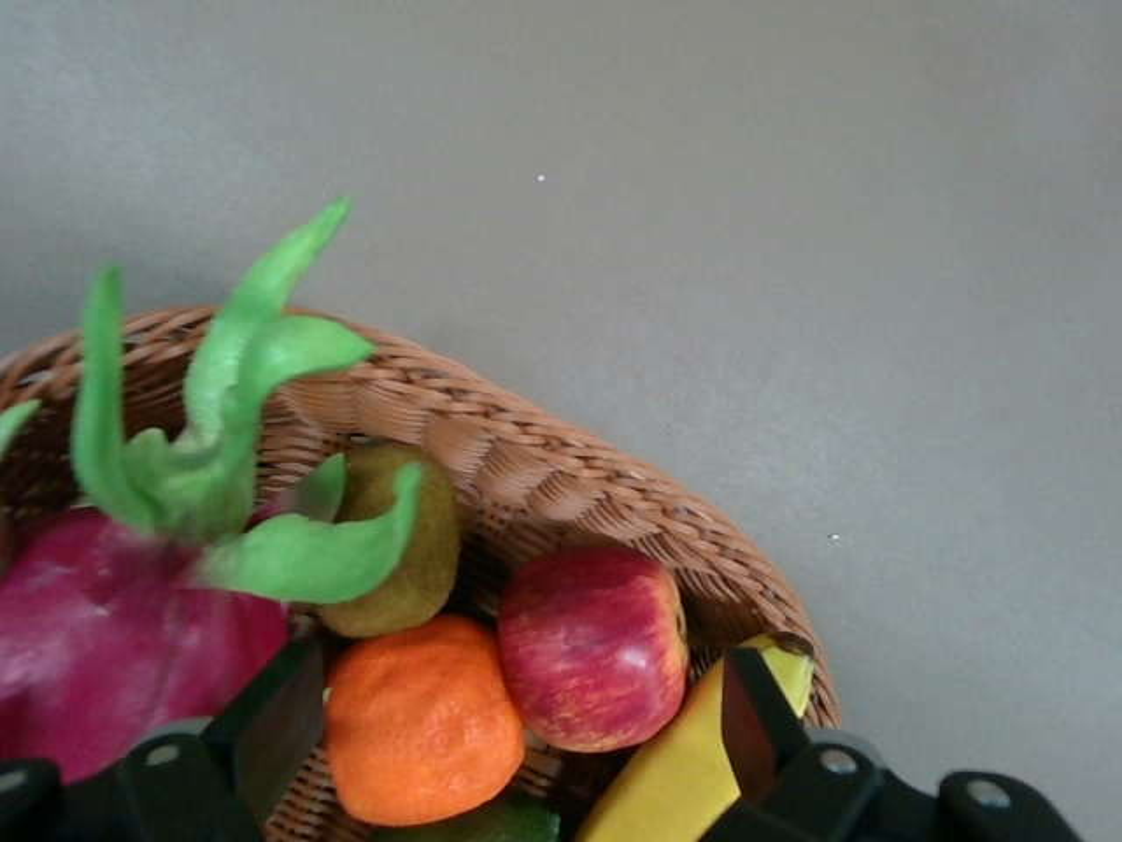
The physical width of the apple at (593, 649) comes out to 6.2 centimeters.
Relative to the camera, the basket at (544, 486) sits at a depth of 24.9 centimeters.
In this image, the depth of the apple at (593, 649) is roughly 21.3 centimeters.
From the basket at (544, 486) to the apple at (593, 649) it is 6.2 centimeters.
